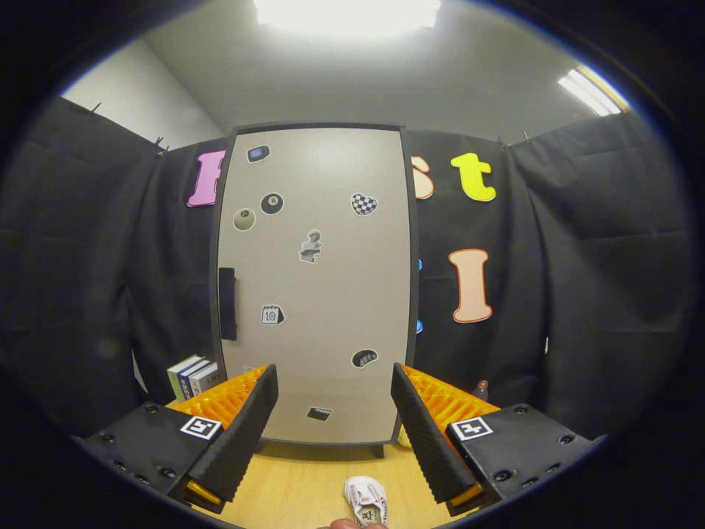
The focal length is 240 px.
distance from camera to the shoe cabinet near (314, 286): 40.7 cm
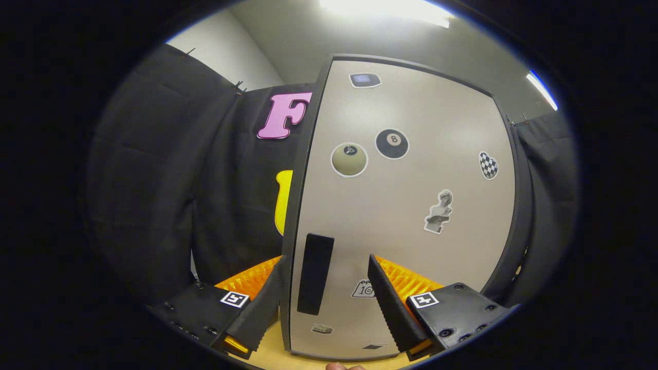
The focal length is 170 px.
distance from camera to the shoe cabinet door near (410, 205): 19.1 cm
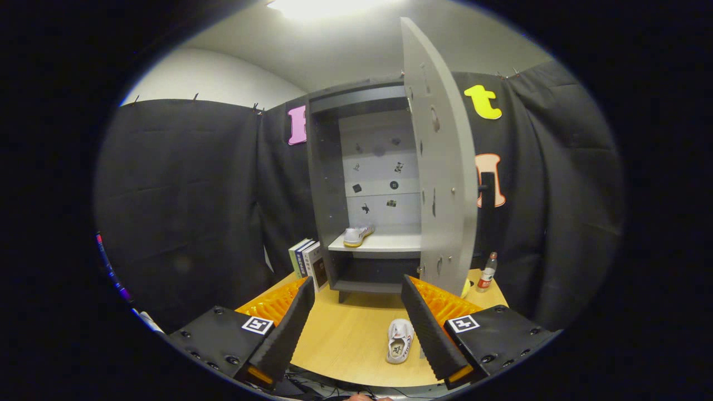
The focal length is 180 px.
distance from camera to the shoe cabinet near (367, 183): 81.1 cm
